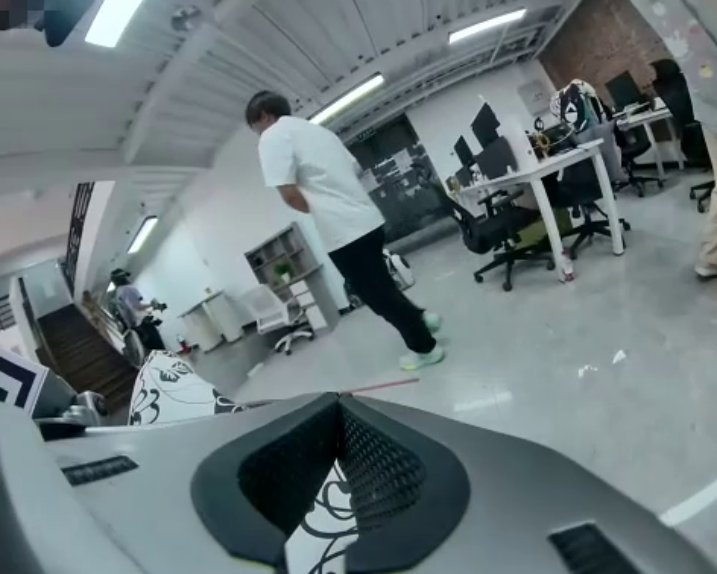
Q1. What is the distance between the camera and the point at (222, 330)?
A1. 2927 mm.

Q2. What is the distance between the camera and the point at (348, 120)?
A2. 3542 mm.

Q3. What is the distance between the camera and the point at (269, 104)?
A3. 855 mm.

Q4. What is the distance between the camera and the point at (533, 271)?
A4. 1576 mm.

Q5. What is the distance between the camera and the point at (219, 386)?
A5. 1981 mm.

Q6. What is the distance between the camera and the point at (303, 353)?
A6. 2286 mm.

